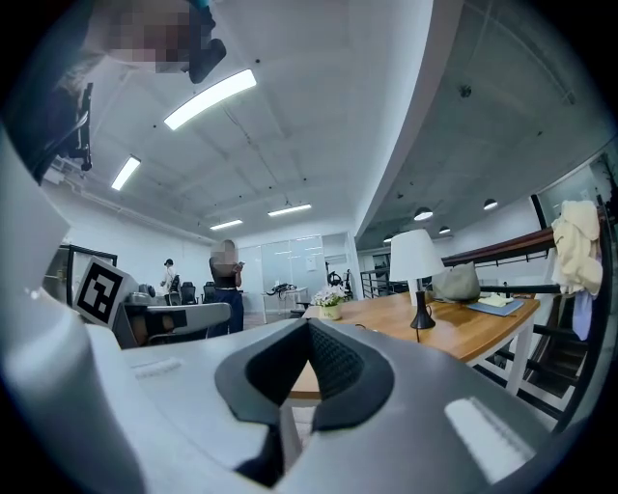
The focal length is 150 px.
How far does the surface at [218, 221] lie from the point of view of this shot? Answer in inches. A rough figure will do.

199 inches.

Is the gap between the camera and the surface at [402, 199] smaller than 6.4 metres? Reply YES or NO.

YES.

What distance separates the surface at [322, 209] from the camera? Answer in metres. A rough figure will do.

4.76 metres.

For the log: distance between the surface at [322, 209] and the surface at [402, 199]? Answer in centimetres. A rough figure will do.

269 centimetres.

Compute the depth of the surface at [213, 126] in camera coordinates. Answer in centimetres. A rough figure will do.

196 centimetres.

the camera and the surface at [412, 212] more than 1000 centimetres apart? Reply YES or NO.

NO.

